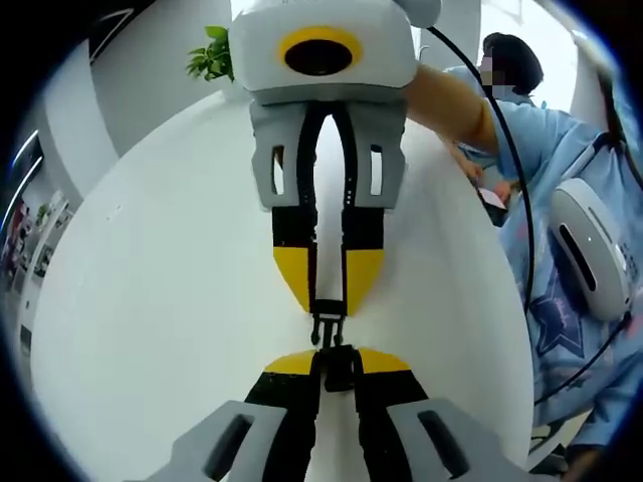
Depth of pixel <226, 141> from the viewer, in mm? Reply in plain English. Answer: The z-distance from the camera to pixel <226, 141> is 342 mm.
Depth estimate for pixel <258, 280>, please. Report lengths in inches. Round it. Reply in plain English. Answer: Along the camera's viewing axis, pixel <258, 280> is 6 in out.
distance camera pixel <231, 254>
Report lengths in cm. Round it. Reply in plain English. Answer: The distance between the lens and pixel <231, 254> is 18 cm.
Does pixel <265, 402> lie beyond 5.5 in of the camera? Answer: no
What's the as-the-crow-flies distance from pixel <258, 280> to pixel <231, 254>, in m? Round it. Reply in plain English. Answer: From pixel <258, 280> to pixel <231, 254> it is 0.04 m.
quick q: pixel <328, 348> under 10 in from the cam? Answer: yes
